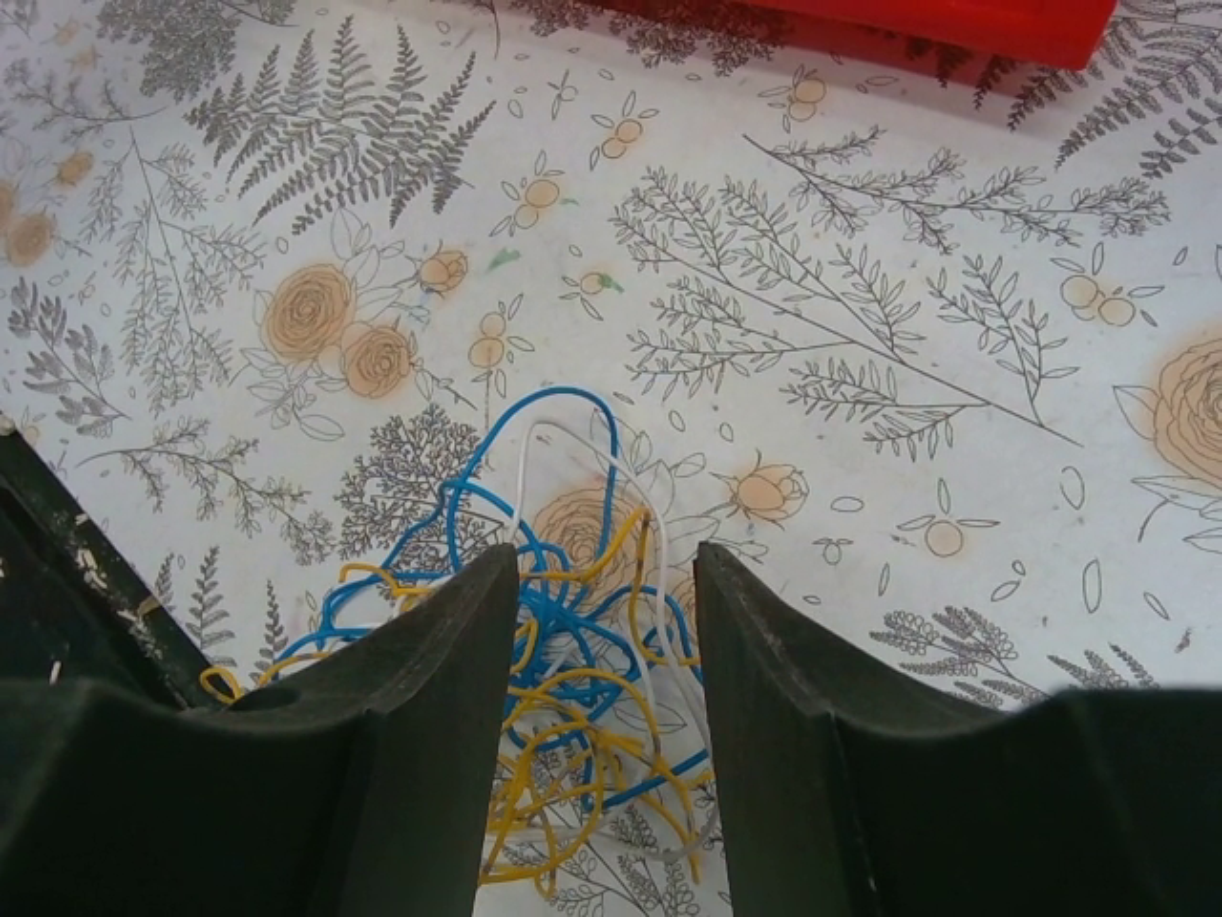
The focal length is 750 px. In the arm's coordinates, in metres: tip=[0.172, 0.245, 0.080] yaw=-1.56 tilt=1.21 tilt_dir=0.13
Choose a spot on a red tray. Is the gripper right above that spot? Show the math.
Red tray: at (1058, 33)
Spot straight below the gripper: (679, 606)
Error right in the image ≈ 0.110 m
Error up in the image ≈ 0.136 m
Image right, in the arm's axes = (cos(yaw), sin(yaw)) = (cos(-1.56), sin(-1.56)) = (0.011, -1.000)
Image up, in the arm's axes = (-sin(yaw), cos(yaw)) = (1.000, 0.011)
Move = error right · image right + error up · image up = 0.110 · (0.011, -1.000) + 0.136 · (1.000, 0.011) = (0.137, -0.109) m
Target = tip + move = (0.172, 0.245) + (0.137, -0.109) = (0.309, 0.136) m
Distance to move = √(0.137² + (-0.109)²) = 0.175 m
Lined up (within 0.02 m)? 0.175 ≥ 0.02, so no
